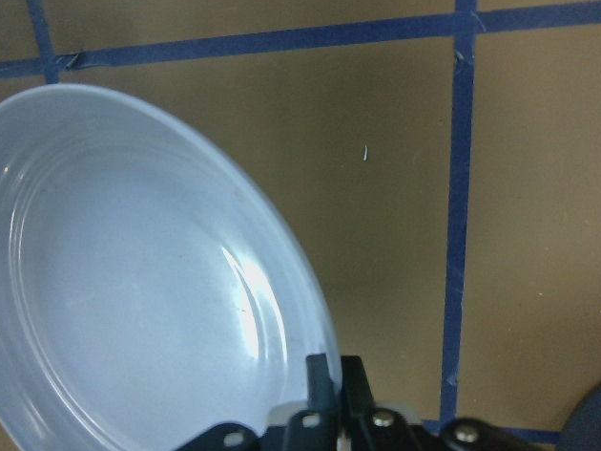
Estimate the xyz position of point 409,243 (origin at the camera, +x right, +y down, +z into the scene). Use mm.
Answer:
(62, 10, 251)

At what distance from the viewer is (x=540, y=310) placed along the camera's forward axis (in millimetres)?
247

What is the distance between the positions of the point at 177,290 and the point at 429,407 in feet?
0.641

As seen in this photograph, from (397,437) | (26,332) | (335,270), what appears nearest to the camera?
(397,437)

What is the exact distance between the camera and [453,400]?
0.277 metres

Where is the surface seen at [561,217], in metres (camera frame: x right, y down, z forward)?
(0.135, -0.004, 0.230)

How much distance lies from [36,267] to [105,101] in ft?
0.264

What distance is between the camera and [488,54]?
214mm

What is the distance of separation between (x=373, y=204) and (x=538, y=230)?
0.287ft

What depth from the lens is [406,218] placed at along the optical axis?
24.8cm

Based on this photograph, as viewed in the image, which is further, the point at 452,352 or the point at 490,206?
the point at 452,352

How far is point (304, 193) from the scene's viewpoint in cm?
25.6

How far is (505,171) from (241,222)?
0.149 metres

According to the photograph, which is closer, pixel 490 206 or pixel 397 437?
pixel 397 437

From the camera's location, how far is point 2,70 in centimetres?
27.6

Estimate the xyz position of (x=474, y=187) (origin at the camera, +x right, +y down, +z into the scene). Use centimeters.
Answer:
(9.2, -2.0, 23.4)

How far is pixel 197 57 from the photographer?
246mm

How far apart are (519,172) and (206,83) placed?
0.175 m

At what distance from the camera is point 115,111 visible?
143 millimetres

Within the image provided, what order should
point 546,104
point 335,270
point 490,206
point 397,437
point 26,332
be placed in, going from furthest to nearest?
point 335,270 > point 490,206 > point 546,104 > point 26,332 > point 397,437

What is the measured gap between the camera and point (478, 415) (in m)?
0.276

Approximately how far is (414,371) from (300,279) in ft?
0.537
